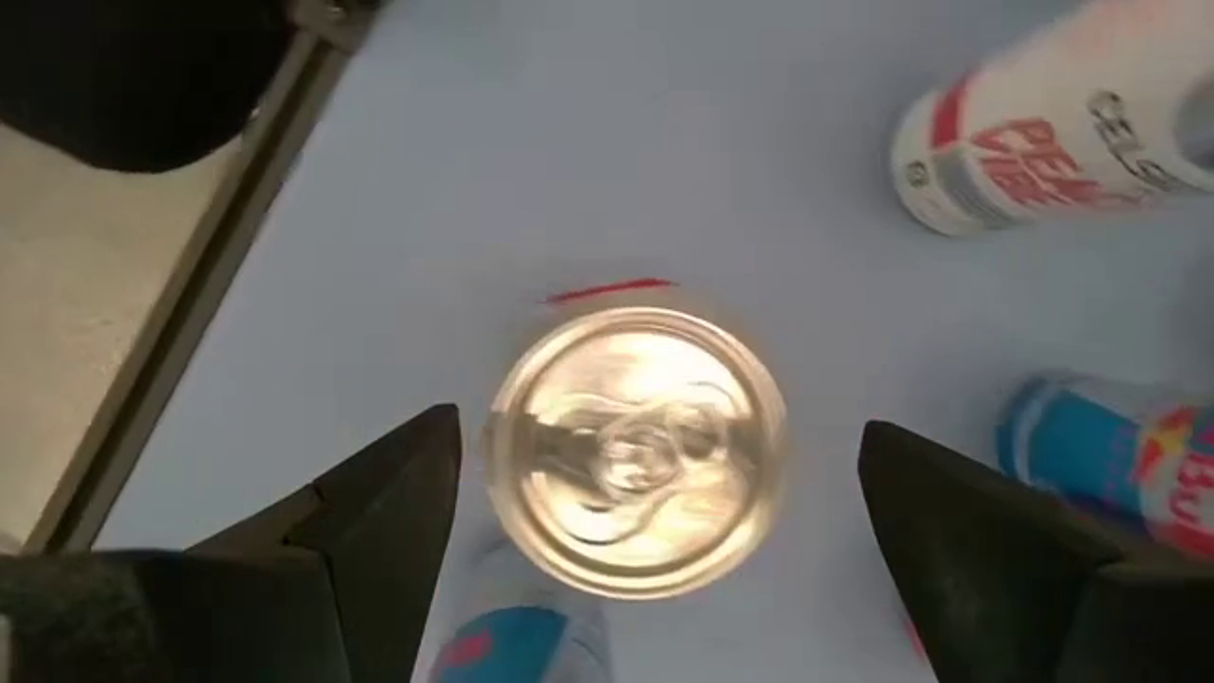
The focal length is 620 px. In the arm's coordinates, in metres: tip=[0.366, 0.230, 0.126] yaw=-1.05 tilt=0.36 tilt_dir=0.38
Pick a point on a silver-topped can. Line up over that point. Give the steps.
Silver-topped can: pixel (638, 452)
Going straight down, the gripper lands at: (664, 439)
Gap right in the picture ≈ -0.005 m
Gap up in the picture ≈ -0.002 m
Picture right, in the arm's axes = (cos(yaw), sin(yaw)) = (cos(-1.05), sin(-1.05)) = (0.498, -0.867)
Picture up, in the arm's axes = (-sin(yaw), cos(yaw)) = (0.867, 0.498)
Move = gap right × picture right + gap up × picture up = -0.005 × (0.498, -0.867) + (-0.002) × (0.867, 0.498) = (-0.004, 0.003) m
Goal = tip + move = (0.366, 0.230) + (-0.004, 0.003) = (0.362, 0.233) m
Length of the move = √((-0.004)² + 0.003²) = 0.005 m
Lined up before the move (within 0.02 m)? 0.005 < 0.02, so yes
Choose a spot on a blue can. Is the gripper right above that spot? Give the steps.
Blue can: pixel (1122, 456)
Going straight down, the gripper lands at: (664, 439)
Gap right in the picture ≈ 0.161 m
Gap up in the picture ≈ -0.017 m
Picture right, in the arm's axes = (cos(yaw), sin(yaw)) = (cos(-1.05), sin(-1.05)) = (0.498, -0.867)
Picture up, in the arm's axes = (-sin(yaw), cos(yaw)) = (0.867, 0.498)
Move = gap right × picture right + gap up × picture up = 0.161 × (0.498, -0.867) + (-0.017) × (0.867, 0.498) = (0.065, -0.148) m
Goal = tip + move = (0.366, 0.230) + (0.065, -0.148) = (0.431, 0.082) m
Length of the move = √(0.065² + (-0.148)²) = 0.162 m
Lined up (within 0.02 m)? 0.162 ≥ 0.02, so no
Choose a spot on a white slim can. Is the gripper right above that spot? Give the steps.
White slim can: pixel (1063, 131)
Going straight down, the gripper lands at: (664, 439)
Gap right in the picture ≈ 0.107 m
Gap up in the picture ≈ 0.074 m
Picture right, in the arm's axes = (cos(yaw), sin(yaw)) = (cos(-1.05), sin(-1.05)) = (0.498, -0.867)
Picture up, in the arm's axes = (-sin(yaw), cos(yaw)) = (0.867, 0.498)
Move = gap right × picture right + gap up × picture up = 0.107 × (0.498, -0.867) + 0.074 × (0.867, 0.498) = (0.117, -0.056) m
Goal = tip + move = (0.366, 0.230) + (0.117, -0.056) = (0.483, 0.174) m
Length of the move = √(0.117² + (-0.056)²) = 0.130 m
Lined up (within 0.02 m)? 0.130 ≥ 0.02, so no
